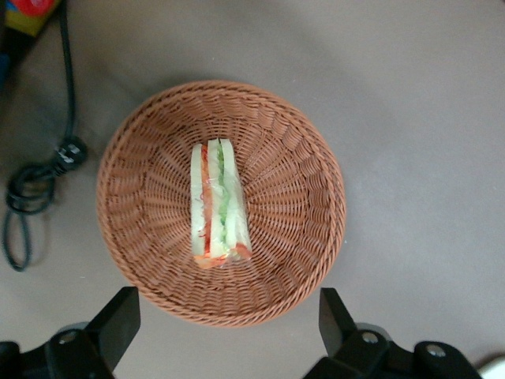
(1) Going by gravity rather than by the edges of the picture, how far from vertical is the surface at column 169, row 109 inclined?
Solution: approximately 26 deg
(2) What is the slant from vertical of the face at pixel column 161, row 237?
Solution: approximately 88 deg
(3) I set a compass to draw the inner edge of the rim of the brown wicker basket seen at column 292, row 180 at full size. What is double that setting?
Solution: approximately 0.273 m
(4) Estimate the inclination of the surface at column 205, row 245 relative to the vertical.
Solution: approximately 49 deg
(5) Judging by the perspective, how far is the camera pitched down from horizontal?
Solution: approximately 78 deg
